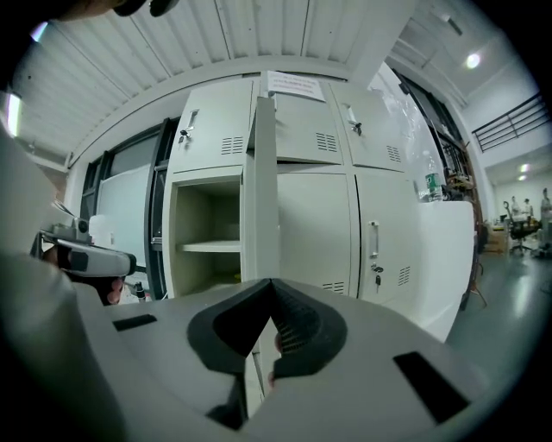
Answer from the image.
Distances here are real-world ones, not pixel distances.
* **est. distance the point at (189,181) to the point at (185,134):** 6.8 in.
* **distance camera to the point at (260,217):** 4.5 in.
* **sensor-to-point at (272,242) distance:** 4.5 in.
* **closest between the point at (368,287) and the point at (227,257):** The point at (368,287).
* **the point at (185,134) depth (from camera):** 13.7 in.
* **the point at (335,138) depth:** 14.0 in.
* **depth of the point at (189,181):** 14.5 in.
